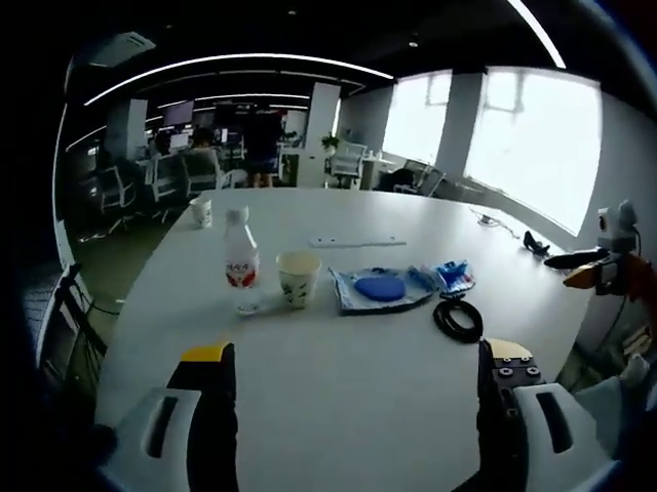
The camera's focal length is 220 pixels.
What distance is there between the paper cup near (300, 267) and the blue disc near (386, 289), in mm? 172
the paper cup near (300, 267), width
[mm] 58
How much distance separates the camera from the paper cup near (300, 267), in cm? 36.7
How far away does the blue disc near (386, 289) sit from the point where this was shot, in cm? 42.0
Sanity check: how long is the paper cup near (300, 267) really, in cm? 9.5
